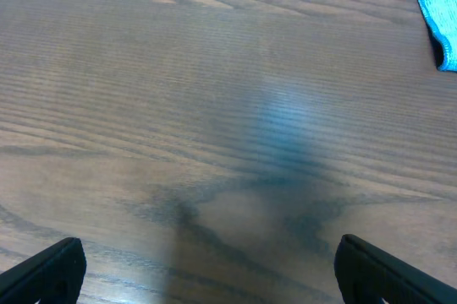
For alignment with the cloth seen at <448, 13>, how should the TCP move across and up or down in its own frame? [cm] right by 24, up by 8
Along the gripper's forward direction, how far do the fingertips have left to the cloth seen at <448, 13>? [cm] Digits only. 23
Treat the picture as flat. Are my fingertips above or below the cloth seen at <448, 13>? below
